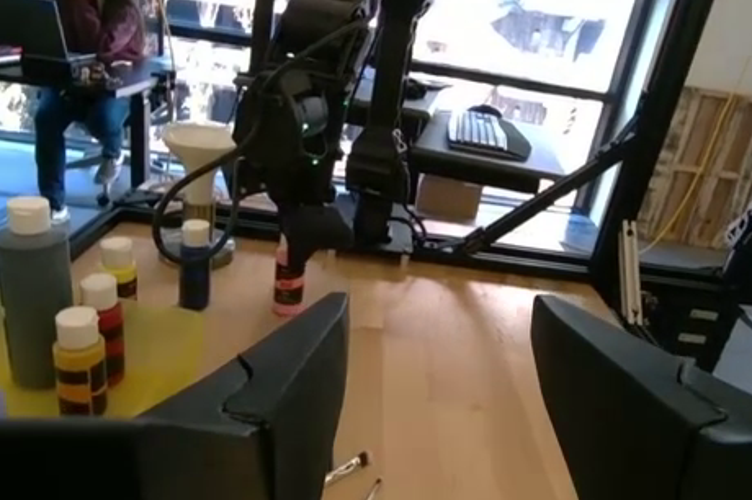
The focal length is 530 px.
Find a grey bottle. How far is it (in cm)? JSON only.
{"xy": [31, 244], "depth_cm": 39.8}
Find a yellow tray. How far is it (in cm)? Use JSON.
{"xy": [162, 327], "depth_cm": 47.6}
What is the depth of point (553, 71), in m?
3.430
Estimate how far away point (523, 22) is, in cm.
332.7
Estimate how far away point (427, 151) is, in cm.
116.5
